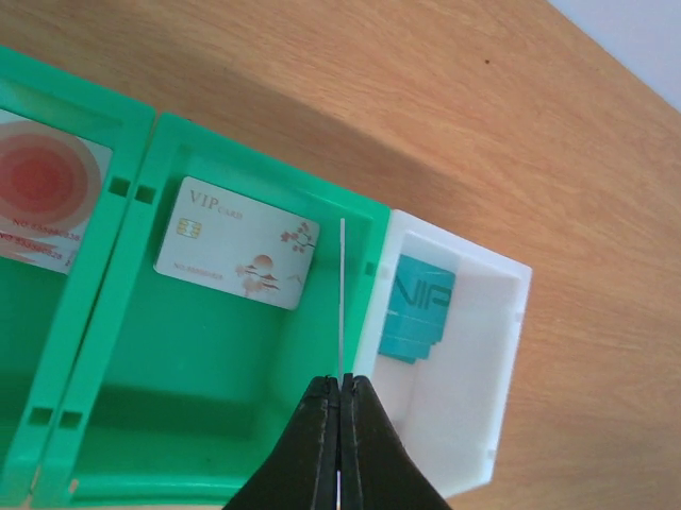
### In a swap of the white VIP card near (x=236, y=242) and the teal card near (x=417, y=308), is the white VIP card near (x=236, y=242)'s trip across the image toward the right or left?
right

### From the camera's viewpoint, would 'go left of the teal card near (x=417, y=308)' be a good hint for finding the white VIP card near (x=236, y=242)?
yes

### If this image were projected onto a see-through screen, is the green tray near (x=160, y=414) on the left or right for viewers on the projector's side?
left

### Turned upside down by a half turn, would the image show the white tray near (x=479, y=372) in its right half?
no

